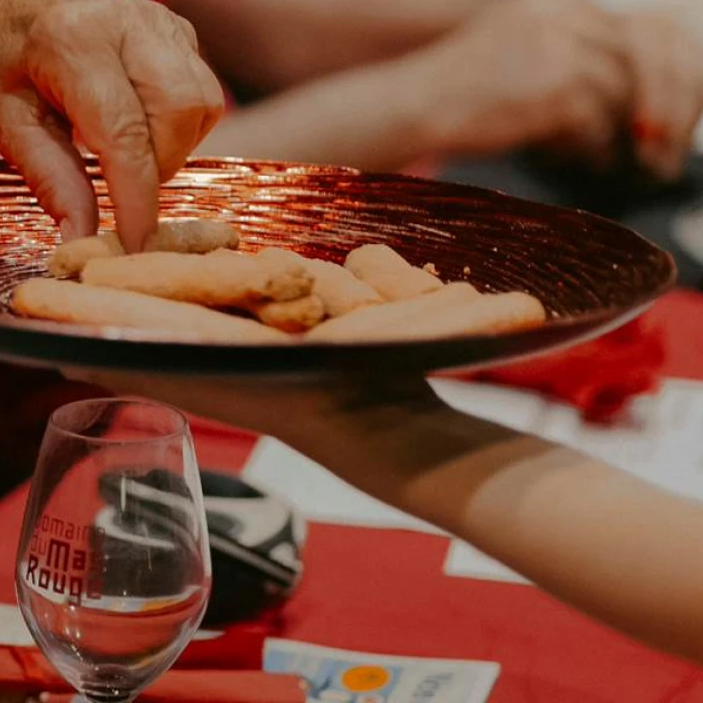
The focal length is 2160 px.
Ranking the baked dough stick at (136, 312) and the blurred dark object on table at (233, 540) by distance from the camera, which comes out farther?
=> It's the blurred dark object on table.
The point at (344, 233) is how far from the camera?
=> Approximately 0.879 meters.
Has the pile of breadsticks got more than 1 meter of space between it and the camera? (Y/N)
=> N
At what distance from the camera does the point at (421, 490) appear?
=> I'd estimate 0.757 meters.
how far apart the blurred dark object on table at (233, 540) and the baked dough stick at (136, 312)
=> I'd say 0.153 meters.
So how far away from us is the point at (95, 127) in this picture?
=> That's 0.799 meters.
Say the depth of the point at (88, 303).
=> I'd estimate 0.747 meters.
